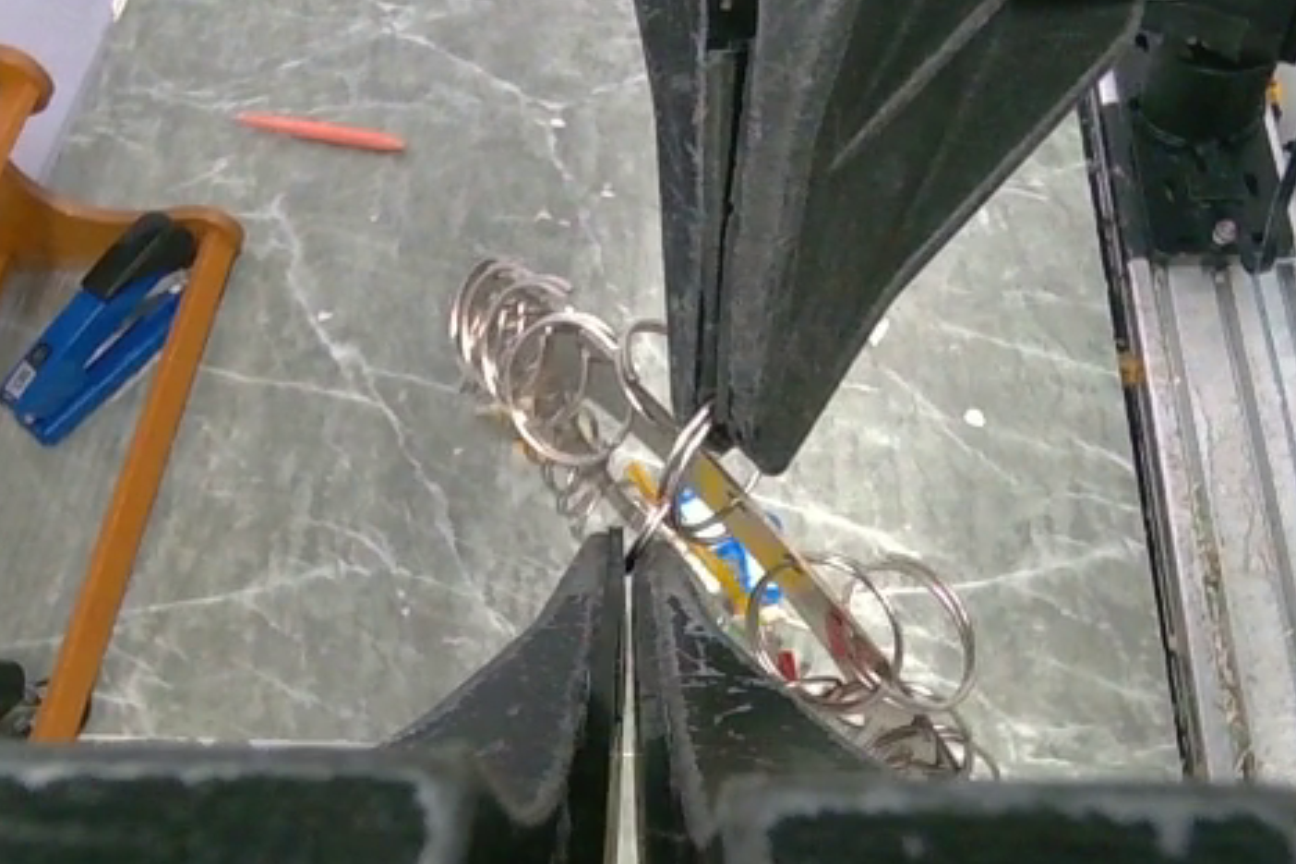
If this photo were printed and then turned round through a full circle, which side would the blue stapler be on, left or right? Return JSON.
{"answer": "left"}
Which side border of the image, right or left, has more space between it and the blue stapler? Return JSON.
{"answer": "right"}
